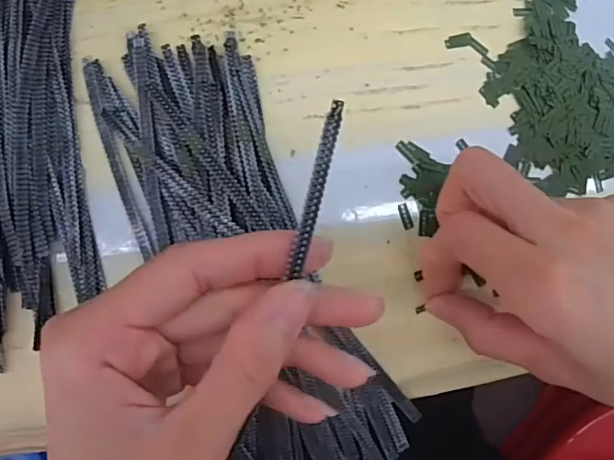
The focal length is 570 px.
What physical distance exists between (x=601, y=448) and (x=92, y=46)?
2.191ft

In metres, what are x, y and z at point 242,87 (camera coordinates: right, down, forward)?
(-0.025, -0.055, 0.216)

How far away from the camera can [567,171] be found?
233 mm

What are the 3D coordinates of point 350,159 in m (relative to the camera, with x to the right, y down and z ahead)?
(0.017, -0.028, 0.226)

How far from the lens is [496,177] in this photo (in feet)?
0.629

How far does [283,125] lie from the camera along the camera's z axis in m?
0.222

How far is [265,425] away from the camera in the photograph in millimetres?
215

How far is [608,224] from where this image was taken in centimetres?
17.0

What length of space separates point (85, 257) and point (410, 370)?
0.139 meters

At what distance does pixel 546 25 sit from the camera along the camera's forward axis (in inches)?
9.12

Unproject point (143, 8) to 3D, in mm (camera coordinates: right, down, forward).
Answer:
(-68, -92, 216)

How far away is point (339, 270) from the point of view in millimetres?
225

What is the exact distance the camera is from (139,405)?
15.0 centimetres

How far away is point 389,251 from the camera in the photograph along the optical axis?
0.746 feet
